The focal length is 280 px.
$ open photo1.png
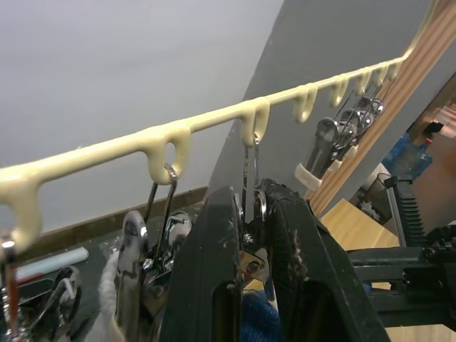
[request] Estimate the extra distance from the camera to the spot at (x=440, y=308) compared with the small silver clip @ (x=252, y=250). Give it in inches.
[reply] 1.1 in.
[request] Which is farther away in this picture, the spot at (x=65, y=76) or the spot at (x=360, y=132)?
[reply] The spot at (x=65, y=76).
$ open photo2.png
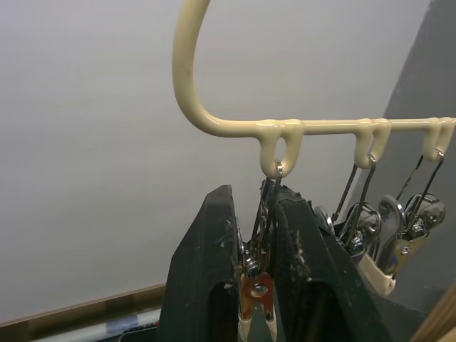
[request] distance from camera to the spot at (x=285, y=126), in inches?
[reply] 3.5 in.
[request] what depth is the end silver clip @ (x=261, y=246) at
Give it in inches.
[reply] 3.5 in.
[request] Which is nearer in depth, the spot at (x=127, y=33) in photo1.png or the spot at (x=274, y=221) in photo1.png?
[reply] The spot at (x=274, y=221) in photo1.png.
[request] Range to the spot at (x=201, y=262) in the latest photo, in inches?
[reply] 2.5 in.
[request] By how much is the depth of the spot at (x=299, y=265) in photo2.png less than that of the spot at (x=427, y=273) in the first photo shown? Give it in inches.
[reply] 2.5 in.
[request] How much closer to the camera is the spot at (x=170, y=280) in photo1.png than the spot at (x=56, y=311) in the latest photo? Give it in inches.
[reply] 29.9 in.
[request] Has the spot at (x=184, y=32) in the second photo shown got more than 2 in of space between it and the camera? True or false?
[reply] True.
